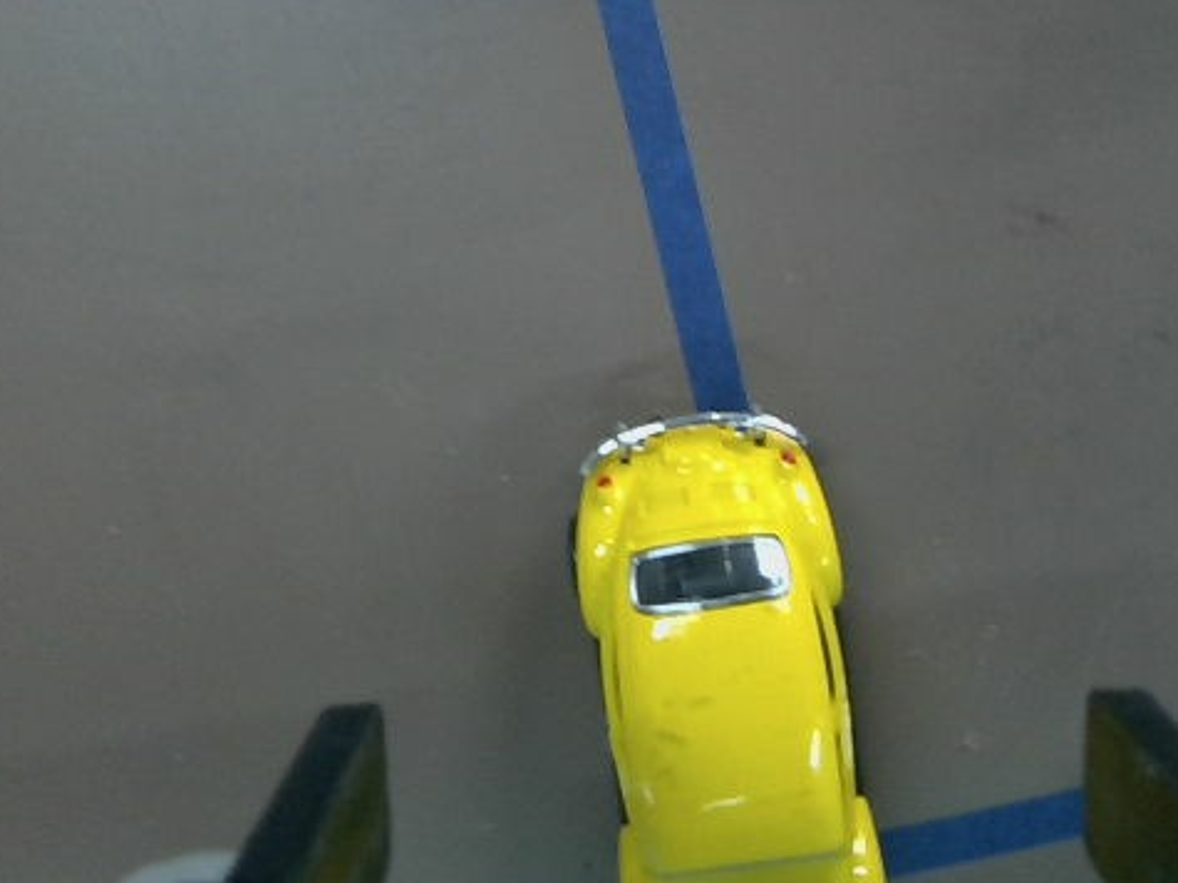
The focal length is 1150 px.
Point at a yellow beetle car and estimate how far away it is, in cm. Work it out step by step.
Location: (705, 561)
Endpoints: (603, 684), (839, 651)
Span in pixels = sqrt((839 - 603)^2 + (684 - 651)^2) = 238 px
Physical span ≈ 4.1 cm
Distance = focal length * physical span / span in pixels = 1150 * 4.1 / 238 = 19.8 cm
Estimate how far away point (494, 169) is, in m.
0.219
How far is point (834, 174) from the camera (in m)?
0.216
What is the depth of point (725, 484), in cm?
19.8
